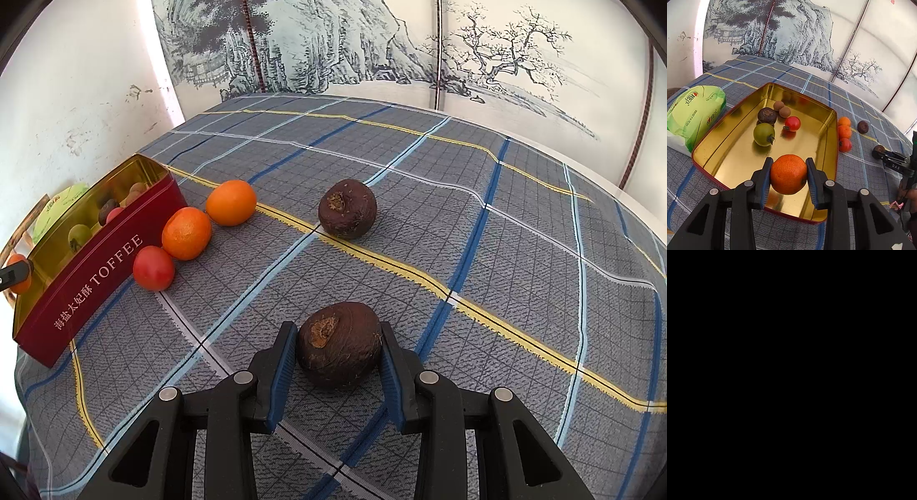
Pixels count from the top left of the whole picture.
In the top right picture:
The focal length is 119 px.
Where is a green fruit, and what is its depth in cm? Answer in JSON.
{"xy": [764, 134], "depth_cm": 17.4}
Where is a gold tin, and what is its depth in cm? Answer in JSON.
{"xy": [727, 159], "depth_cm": 16.0}
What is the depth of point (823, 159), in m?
0.214
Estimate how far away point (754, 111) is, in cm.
24.4
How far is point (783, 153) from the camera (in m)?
0.201
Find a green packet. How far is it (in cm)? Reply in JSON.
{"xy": [692, 117], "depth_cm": 12.7}
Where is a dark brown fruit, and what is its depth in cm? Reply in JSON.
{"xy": [767, 115], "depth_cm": 21.8}
